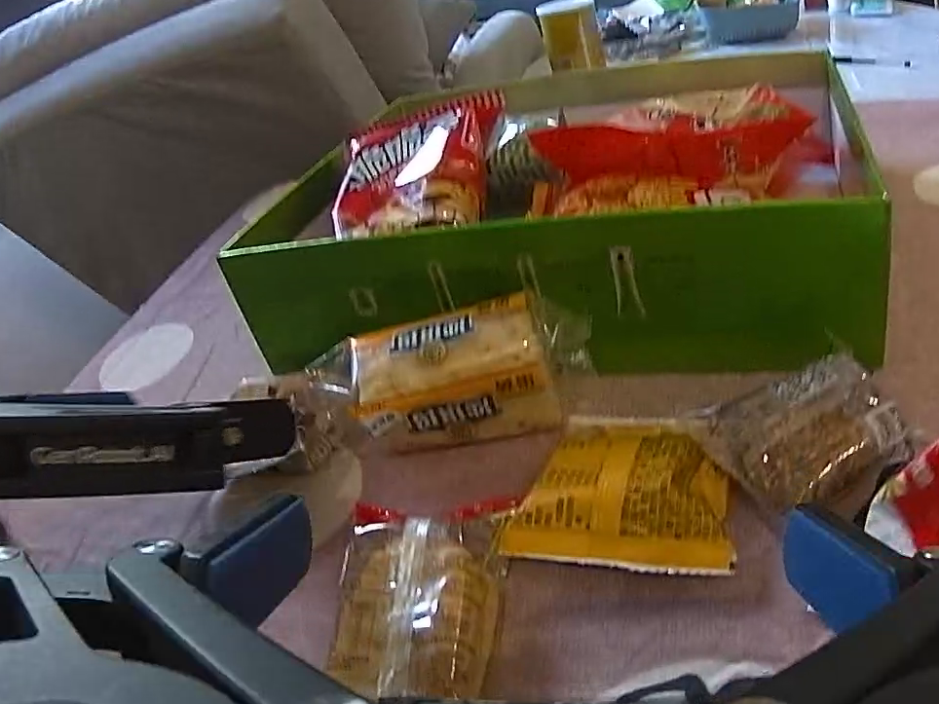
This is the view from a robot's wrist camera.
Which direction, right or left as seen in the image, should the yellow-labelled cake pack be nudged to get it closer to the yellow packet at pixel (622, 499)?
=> Right
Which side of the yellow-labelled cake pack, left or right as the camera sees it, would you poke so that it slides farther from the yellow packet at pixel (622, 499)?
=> Right
